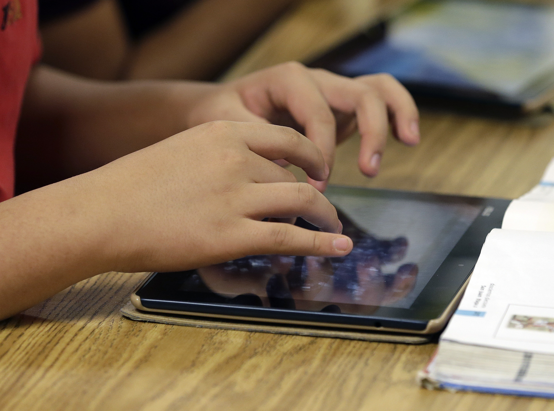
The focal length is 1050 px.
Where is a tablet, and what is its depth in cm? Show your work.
Pixel: (350, 285)
Edge pixels: (137, 307), (499, 224)
Span in pixels = √((499 - 137)² + (307 - 224)²) = 371 px
Actual span ≈ 24.1 cm
Depth = focal length × actual span / span in pixels = 1050 × 24.1 / 371 = 68.2 cm
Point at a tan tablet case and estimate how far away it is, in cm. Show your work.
Pixel: (271, 327)
Edge pixels: (123, 313), (431, 340)
Span in pixels = √((431 - 123)² + (340 - 313)²) = 309 px
Actual span ≈ 19.1 cm
Depth = focal length × actual span / span in pixels = 1050 × 19.1 / 309 = 64.9 cm
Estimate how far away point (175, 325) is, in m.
0.66
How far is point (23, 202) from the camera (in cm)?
67.8
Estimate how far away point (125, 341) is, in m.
0.65
